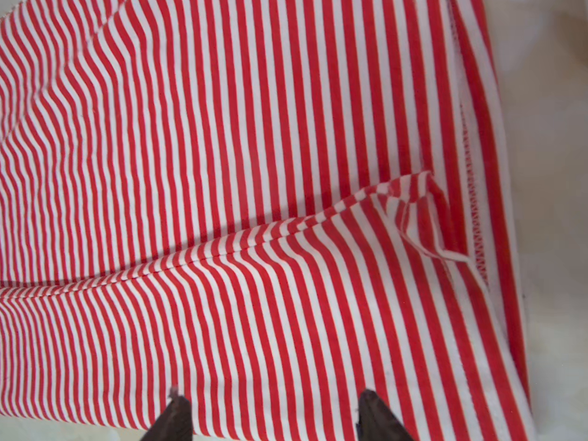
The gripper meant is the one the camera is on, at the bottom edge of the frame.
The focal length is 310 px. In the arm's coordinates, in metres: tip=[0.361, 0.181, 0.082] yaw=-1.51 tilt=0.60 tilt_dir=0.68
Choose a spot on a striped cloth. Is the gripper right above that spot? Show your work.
Striped cloth: pixel (191, 191)
Spot straight below the gripper: (329, 345)
Error right in the image ~ -0.086 m
Error up in the image ~ 0.077 m
Image right, in the arm's axes = (cos(yaw), sin(yaw)) = (cos(-1.51), sin(-1.51)) = (0.061, -0.998)
Image up, in the arm's axes = (-sin(yaw), cos(yaw)) = (0.998, 0.061)
Move = error right * image right + error up * image up = -0.086 * (0.061, -0.998) + 0.077 * (0.998, 0.061) = (0.072, 0.091) m
Goal = tip + move = (0.361, 0.181) + (0.072, 0.091) = (0.433, 0.272) m
Length of the move = sqrt(0.072**2 + 0.091**2) = 0.116 m
Lined up (within 0.02 m)? 0.116 >= 0.02, so no
